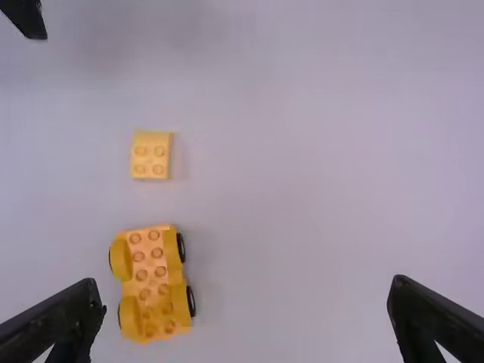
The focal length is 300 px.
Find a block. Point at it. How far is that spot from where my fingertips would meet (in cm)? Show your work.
Where the fingertips would meet: pixel (245, 293), depth ≈ 9.5 cm
Block: pixel (150, 147), depth ≈ 26.3 cm
Forward = object depth - fingertip depth = 26.3 - 9.5 = 16.8 cm
Right of the fingertips ≈ -8.3 cm
Down from the fingertips ≈ -6.8 cm
Total distance = sqrt(forward^2 + right^2 + down^2) = sqrt(16.8^2 + (-8.3)^2 + (-6.8)^2) = 19.9 cm
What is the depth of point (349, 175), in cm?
30.2
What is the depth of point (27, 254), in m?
0.262
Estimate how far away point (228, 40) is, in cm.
30.1
